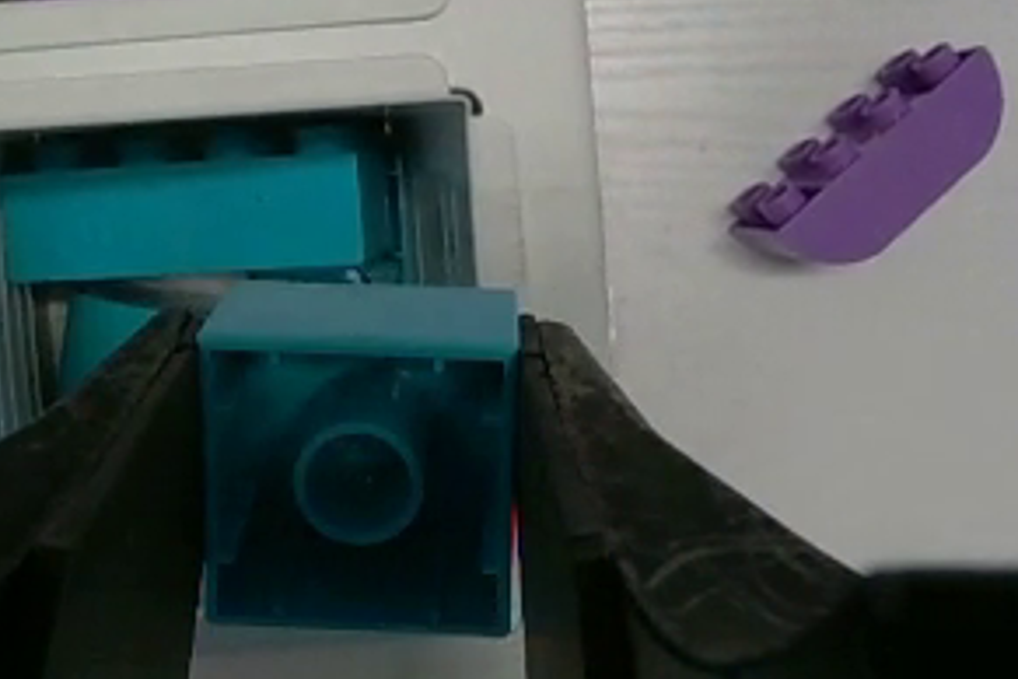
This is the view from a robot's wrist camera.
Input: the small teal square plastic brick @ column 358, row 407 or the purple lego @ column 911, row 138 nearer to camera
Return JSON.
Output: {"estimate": "small teal square plastic brick"}
